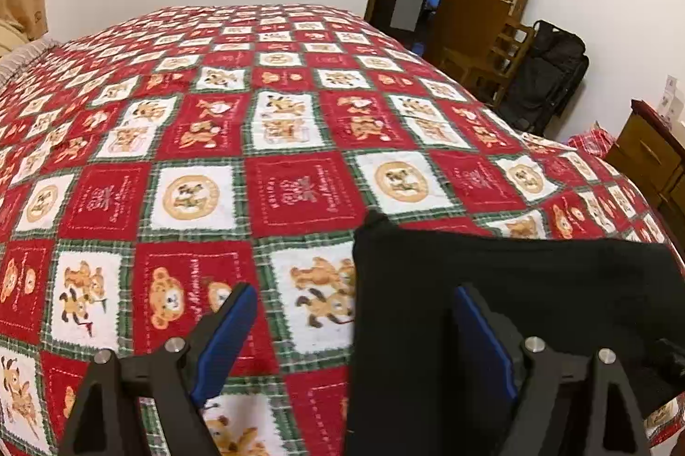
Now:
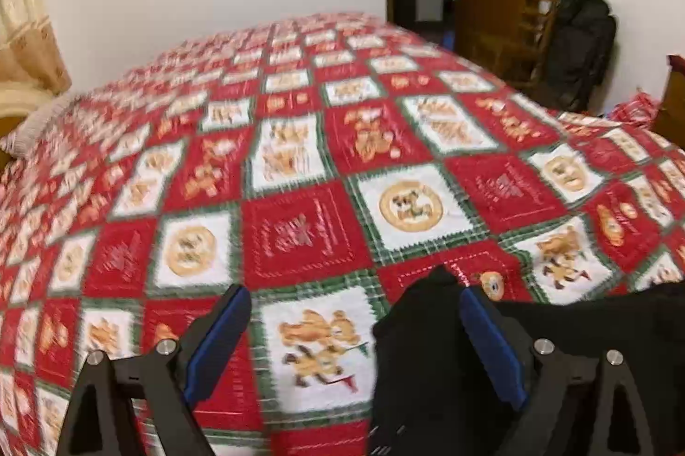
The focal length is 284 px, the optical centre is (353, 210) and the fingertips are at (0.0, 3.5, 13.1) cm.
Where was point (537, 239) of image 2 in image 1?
[505, 221]
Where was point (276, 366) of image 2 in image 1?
[289, 308]
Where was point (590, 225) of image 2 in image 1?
[546, 218]
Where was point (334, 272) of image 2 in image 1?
[339, 226]
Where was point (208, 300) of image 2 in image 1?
[211, 244]
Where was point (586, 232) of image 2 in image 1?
[543, 223]
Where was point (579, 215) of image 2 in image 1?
[538, 209]
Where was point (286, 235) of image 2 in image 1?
[290, 191]
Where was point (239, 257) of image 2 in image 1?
[244, 206]
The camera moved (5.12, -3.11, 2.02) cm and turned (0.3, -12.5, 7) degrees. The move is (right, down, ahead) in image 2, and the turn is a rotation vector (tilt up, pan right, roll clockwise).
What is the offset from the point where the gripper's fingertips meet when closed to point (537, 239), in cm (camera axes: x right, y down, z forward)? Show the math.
In image 1: (505, 221)
Lens distortion: too large to triangulate
Depth by eye ≈ 18.8 cm
Right of the camera ≈ 14.5 cm
Down from the camera ≈ 2.3 cm
From the fingertips = (right, down, depth) - fingertips = (14.5, 2.3, 18.8) - (0.0, 3.5, 13.1) = (14.5, -1.2, 5.7) cm
Between the fingers? no
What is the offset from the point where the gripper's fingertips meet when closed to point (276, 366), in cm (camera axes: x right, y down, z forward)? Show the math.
In image 1: (289, 308)
Lens distortion: too large to triangulate
Depth by eye ≈ 15.0 cm
Right of the camera ≈ -4.7 cm
Down from the camera ≈ 9.5 cm
From the fingertips = (right, down, depth) - fingertips = (-4.7, 9.5, 15.0) - (0.0, 3.5, 13.1) = (-4.7, 6.0, 1.9) cm
Between the fingers? no
